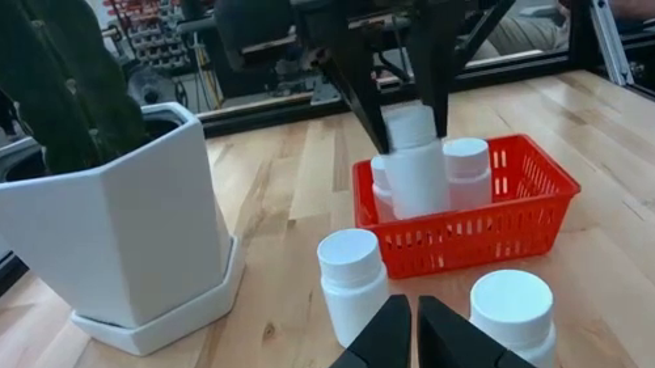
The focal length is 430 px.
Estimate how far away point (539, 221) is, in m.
0.303
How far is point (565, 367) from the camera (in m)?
0.243
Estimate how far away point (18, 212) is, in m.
0.252
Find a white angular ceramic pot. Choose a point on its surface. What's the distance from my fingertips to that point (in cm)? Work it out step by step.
Where the fingertips would meet: pixel (414, 314), depth ≈ 11.0 cm
White angular ceramic pot: pixel (122, 224), depth ≈ 26.2 cm
Ahead = object depth - fingertip depth = 26.2 - 11.0 = 15.2 cm
Right of the fingertips ≈ -16.7 cm
Down from the fingertips ≈ -2.9 cm
Total distance = √(ahead² + right² + down²) = √(15.2² + (-16.7)² + (-2.9)²) = 22.8 cm
